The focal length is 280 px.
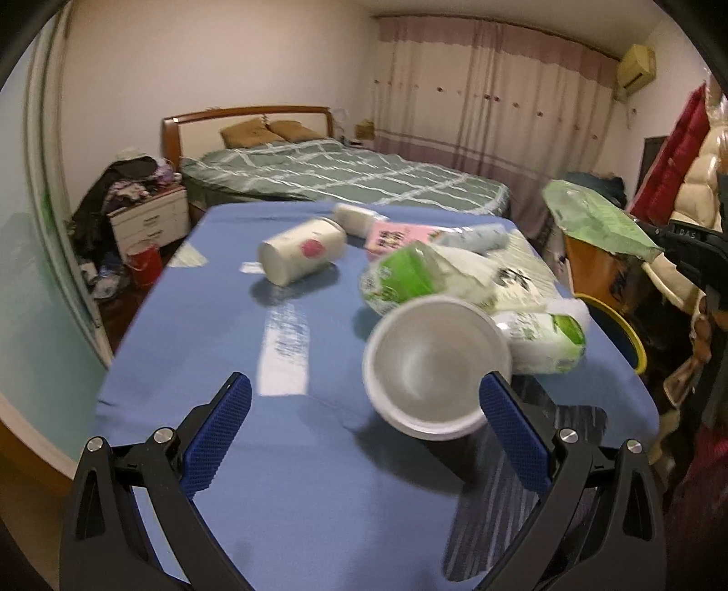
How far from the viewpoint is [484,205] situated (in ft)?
4.468

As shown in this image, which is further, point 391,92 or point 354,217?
point 391,92

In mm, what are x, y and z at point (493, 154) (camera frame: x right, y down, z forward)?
(1449, -1601, 2539)

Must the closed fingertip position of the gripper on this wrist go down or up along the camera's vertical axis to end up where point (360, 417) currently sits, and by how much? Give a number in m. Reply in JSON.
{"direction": "down", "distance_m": 0.057}

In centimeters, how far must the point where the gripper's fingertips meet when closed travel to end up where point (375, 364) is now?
7.0

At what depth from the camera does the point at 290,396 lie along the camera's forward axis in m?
0.216

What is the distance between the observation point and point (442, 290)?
258mm

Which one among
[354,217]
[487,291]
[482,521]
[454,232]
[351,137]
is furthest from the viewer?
[351,137]

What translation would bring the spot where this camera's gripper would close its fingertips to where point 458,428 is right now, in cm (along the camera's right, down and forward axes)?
(6.4, 4.9, 3.2)

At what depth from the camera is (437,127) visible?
2.744m

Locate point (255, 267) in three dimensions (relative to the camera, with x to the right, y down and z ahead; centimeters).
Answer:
(-14.2, -4.3, 35.7)

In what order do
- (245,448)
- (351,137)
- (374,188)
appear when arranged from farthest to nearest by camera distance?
(351,137) > (374,188) > (245,448)

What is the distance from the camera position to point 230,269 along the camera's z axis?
1.152ft

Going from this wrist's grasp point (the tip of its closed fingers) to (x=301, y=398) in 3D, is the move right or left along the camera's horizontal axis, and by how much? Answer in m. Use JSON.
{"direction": "left", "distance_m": 0.048}

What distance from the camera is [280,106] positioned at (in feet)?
7.268

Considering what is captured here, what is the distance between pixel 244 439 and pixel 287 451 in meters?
0.035

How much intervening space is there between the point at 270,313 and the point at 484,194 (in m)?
1.713

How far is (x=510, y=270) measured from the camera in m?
0.299

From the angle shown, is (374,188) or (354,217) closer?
(354,217)

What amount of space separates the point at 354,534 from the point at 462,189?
1.826 meters

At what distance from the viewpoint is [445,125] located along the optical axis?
268.7 centimetres

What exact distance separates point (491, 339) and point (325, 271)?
9.27 inches

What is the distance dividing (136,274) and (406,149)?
3125mm

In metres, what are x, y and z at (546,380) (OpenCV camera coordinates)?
(0.192, 0.083, 0.237)

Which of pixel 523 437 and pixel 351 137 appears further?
pixel 351 137

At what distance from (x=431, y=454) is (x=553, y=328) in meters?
0.165

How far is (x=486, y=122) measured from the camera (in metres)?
2.411
